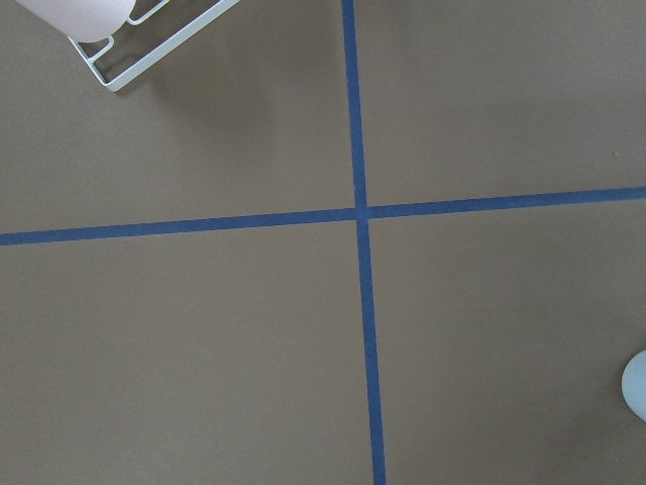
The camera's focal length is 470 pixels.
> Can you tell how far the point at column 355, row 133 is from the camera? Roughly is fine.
About 39 cm.
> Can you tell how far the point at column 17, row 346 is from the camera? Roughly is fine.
About 40 cm.
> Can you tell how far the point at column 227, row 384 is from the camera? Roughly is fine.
About 39 cm.
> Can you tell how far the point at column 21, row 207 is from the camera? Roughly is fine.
About 40 cm.
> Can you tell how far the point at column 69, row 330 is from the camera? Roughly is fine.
About 40 cm.
